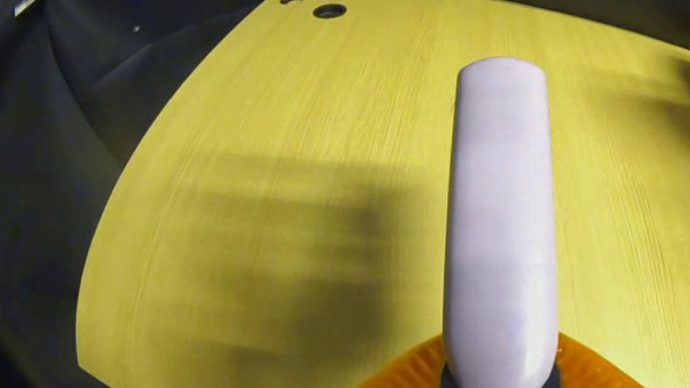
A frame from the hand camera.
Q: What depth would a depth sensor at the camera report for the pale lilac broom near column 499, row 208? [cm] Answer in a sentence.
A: It's 10.3 cm away.
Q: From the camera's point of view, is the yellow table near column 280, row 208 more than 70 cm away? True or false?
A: false
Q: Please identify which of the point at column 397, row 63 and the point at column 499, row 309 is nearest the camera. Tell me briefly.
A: The point at column 499, row 309, I think.
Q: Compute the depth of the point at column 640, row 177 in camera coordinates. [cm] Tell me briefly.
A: 27.1 cm, roughly.
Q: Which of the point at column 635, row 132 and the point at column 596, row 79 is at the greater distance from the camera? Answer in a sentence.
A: The point at column 596, row 79, it's more distant.
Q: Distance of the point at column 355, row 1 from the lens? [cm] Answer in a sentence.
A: The camera is 49.4 cm from the point at column 355, row 1.
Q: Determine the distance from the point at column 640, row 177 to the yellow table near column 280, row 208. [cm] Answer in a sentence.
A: I get 34.1 cm.
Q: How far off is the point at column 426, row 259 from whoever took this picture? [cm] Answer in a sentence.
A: The point at column 426, row 259 sits about 26.3 cm away.
